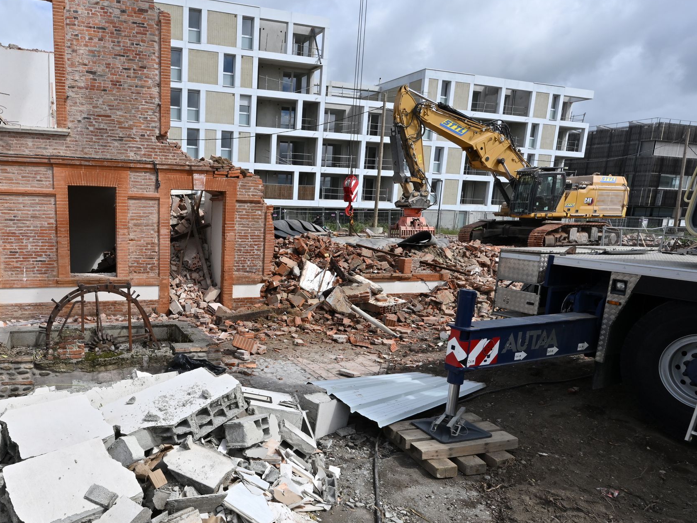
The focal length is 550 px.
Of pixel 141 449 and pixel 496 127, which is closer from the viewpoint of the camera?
pixel 141 449

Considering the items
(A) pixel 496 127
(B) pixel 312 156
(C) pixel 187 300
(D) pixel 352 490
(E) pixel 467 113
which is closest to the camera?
(D) pixel 352 490

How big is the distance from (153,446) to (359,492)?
1.85 m

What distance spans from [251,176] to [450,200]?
36721 millimetres

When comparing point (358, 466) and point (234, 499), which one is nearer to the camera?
point (234, 499)

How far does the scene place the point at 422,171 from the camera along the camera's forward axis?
705 inches

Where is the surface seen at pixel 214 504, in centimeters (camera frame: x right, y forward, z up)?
(-101, 384, -182)

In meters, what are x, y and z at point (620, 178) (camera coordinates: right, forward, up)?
(9.43, 23.14, 2.88)

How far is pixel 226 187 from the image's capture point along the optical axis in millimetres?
11281

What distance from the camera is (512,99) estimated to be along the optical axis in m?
52.6

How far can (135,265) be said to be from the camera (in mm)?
10420

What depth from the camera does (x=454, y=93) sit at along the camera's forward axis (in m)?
49.2

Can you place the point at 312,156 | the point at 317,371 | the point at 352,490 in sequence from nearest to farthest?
1. the point at 352,490
2. the point at 317,371
3. the point at 312,156

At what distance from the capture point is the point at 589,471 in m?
5.52

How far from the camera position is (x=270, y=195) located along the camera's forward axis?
40003mm

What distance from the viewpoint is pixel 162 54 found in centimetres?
1041

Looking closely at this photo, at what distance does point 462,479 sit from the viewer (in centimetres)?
520

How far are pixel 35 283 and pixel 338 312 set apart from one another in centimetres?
604

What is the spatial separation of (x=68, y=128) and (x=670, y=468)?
993cm

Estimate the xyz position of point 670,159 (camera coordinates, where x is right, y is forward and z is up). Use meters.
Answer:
(25.66, 54.18, 8.13)

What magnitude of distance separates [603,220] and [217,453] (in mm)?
20084

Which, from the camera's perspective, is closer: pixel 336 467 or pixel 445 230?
pixel 336 467

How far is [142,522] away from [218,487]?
27.9 inches
